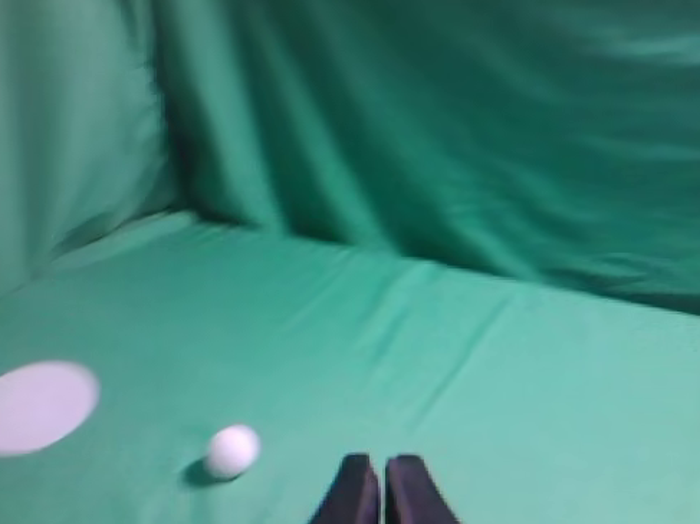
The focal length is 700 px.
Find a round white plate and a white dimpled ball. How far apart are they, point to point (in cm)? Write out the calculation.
Round white plate: pixel (40, 401), depth ≈ 71.3 cm
White dimpled ball: pixel (232, 454), depth ≈ 58.7 cm
Offset in the image plane ≈ 21.9 cm
Depth offset = 71.3 − 58.7 = 12.6 cm
Distance = √(offset in the image plane² + depth offset²) = √(21.9² + 12.6²) = 25.3 cm
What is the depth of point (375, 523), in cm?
9.1
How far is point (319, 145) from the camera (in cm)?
92.7
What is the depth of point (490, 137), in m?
0.800
